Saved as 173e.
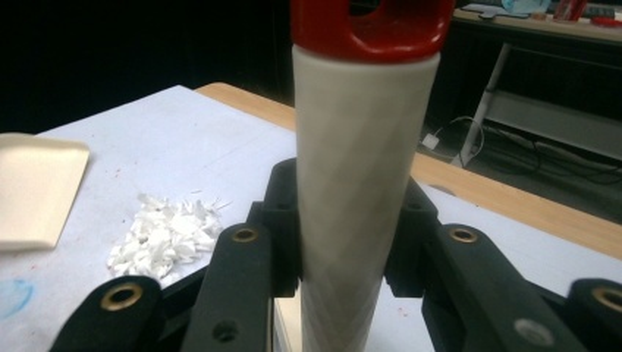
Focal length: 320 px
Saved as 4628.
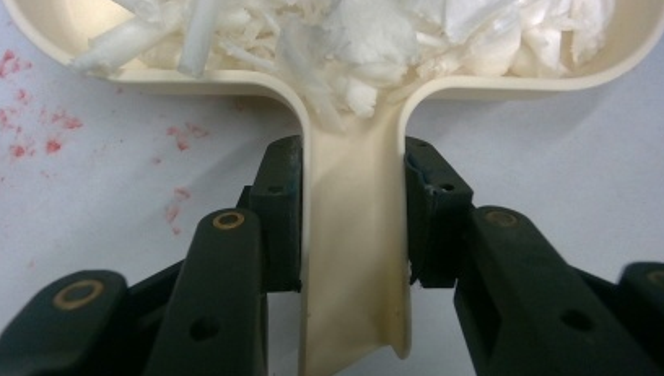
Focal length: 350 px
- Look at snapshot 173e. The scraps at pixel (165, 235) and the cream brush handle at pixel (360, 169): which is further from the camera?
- The scraps
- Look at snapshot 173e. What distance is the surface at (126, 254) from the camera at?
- Approximately 30.0 centimetres
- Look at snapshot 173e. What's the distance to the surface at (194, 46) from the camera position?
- Approximately 131.5 centimetres
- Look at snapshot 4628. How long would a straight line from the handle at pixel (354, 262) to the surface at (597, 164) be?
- Approximately 10.2 centimetres
